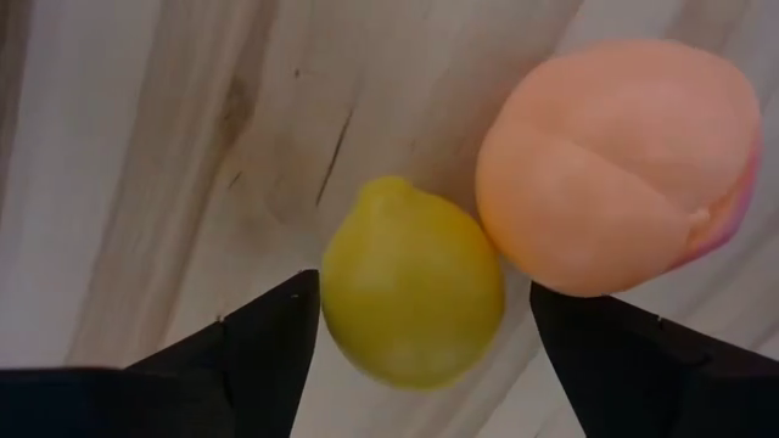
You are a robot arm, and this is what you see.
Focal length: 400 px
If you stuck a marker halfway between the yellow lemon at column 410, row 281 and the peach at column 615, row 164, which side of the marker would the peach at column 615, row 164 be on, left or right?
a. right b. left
a
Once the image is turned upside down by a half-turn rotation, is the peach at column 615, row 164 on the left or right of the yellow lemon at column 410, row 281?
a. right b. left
b
